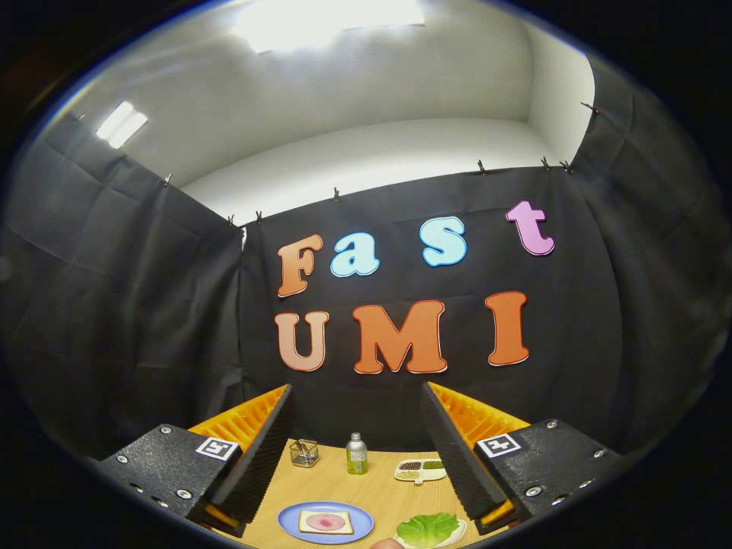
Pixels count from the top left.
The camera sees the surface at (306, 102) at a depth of 2.05 m.
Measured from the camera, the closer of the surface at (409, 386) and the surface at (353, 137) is the surface at (409, 386).
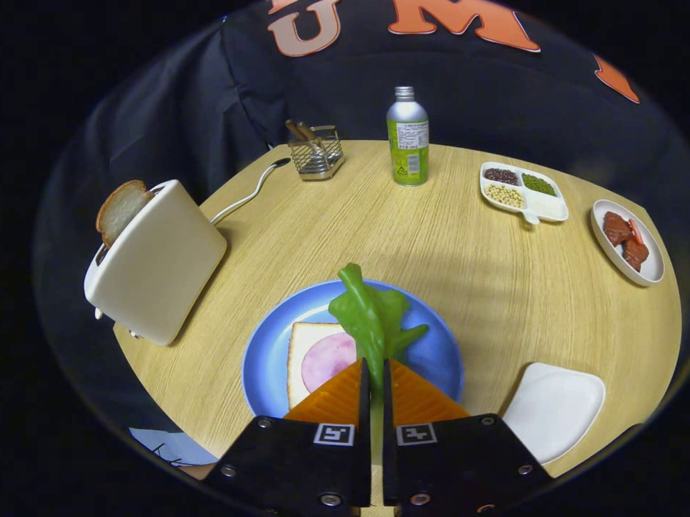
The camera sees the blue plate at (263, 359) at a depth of 0.21 m.
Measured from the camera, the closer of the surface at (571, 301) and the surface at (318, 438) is the surface at (318, 438).
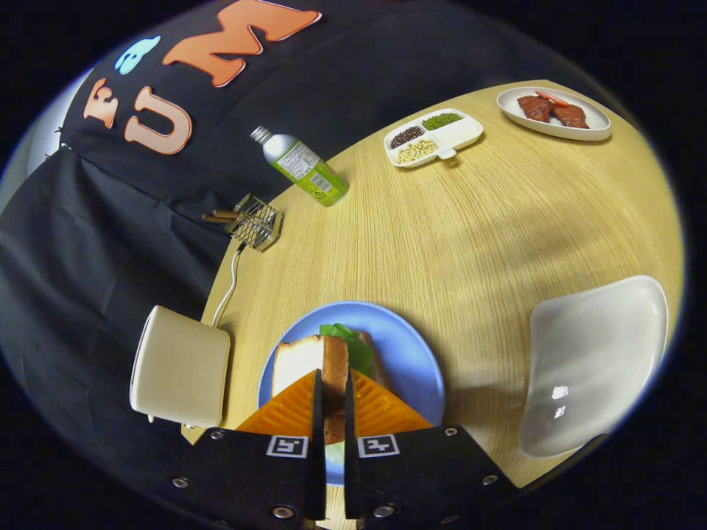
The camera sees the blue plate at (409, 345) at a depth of 0.17 m.
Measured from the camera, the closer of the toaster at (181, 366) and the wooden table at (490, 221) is the wooden table.
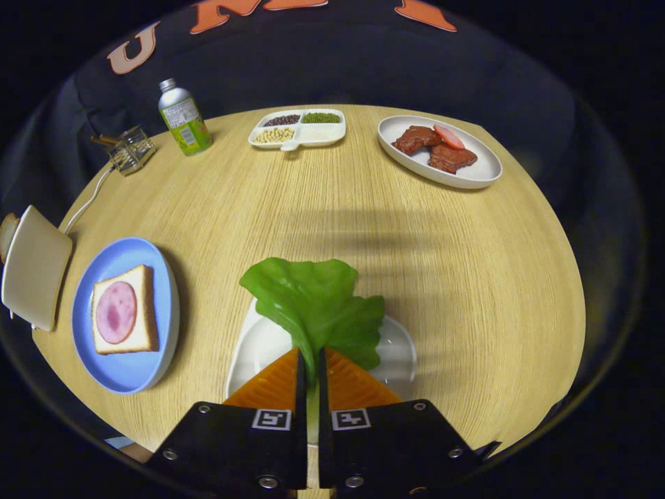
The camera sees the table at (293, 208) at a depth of 0.25 m.
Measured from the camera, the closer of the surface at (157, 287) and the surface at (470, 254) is the surface at (157, 287).
